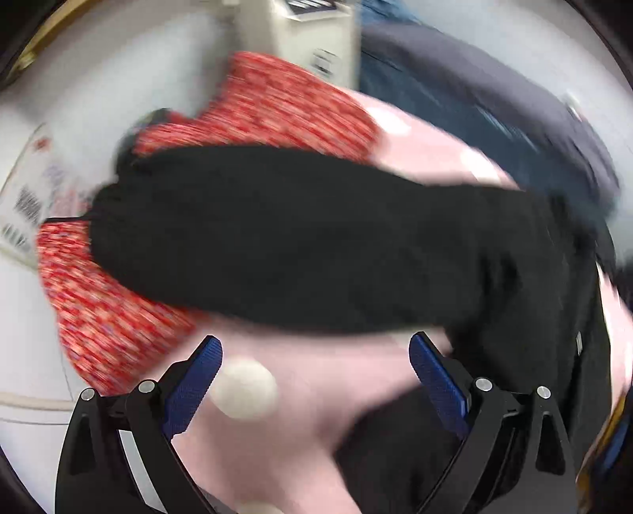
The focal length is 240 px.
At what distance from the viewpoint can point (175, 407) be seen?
62 mm

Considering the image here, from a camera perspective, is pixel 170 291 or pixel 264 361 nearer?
pixel 170 291

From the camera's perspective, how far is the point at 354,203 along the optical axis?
249mm

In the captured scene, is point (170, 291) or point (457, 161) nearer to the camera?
point (170, 291)

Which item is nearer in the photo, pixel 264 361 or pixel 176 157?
pixel 176 157

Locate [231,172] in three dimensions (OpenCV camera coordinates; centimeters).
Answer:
(-7.9, -8.5, 20.2)

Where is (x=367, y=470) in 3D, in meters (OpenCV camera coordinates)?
(0.055, 0.225, 0.189)

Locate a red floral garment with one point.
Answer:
(106, 316)

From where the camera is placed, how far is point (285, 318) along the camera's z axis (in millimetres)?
209

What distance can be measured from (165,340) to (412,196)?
323mm

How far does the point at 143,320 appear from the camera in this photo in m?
0.182

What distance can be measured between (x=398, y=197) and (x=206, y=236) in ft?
0.705

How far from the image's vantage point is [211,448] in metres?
0.206

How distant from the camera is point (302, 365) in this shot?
0.812 ft

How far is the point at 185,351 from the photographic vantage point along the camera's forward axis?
0.251 meters

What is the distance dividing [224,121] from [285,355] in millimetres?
299

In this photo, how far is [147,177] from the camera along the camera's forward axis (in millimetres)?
184

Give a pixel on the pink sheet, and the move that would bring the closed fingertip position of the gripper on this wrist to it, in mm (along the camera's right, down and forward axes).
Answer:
[300, 395], offset (-18, 106, 104)

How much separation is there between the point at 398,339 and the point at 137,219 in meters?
0.295

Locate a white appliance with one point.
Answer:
[312,31]

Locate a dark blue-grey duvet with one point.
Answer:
(494, 106)
